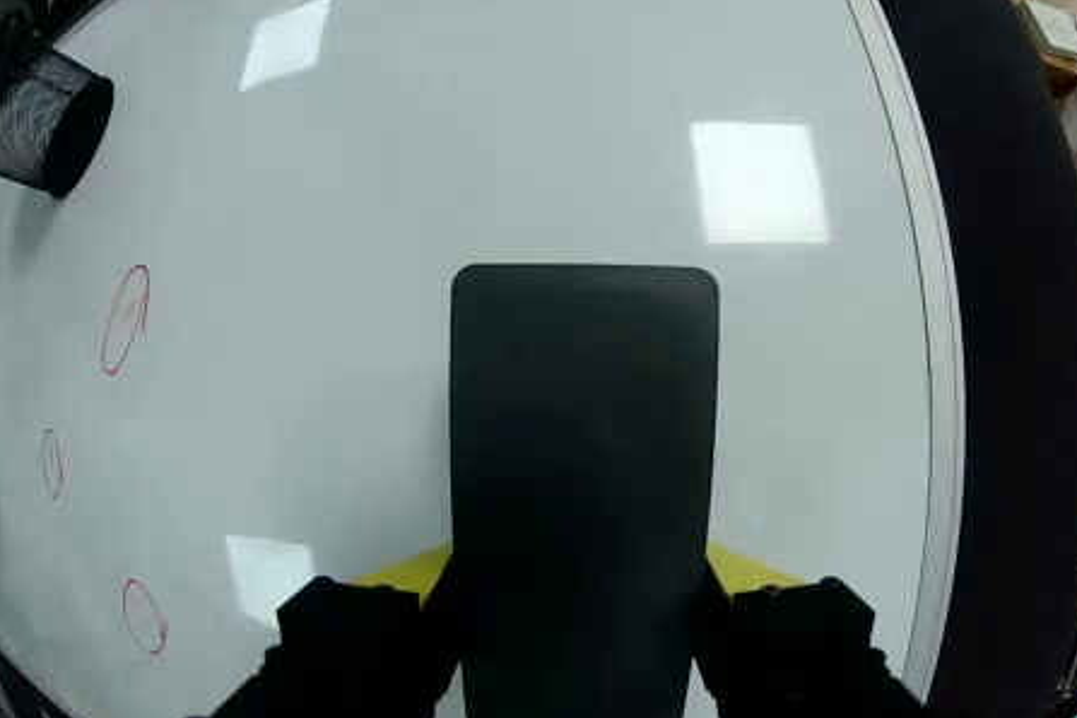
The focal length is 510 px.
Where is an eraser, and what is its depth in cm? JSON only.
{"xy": [584, 509], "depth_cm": 8.8}
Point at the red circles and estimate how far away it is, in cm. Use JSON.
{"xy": [128, 321], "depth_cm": 17.3}
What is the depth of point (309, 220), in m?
0.164
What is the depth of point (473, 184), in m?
0.160
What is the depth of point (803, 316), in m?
0.150
